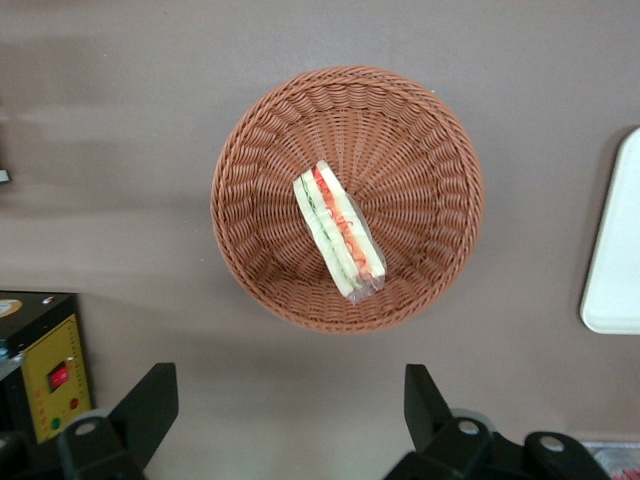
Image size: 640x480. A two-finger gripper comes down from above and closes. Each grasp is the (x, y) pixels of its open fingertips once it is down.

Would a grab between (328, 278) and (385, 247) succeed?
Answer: Yes

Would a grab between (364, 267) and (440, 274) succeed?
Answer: No

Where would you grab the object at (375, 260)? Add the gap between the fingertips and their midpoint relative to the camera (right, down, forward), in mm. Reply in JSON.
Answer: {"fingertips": [[314, 254], [390, 265]], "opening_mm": 77, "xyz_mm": [30, 15, 389]}

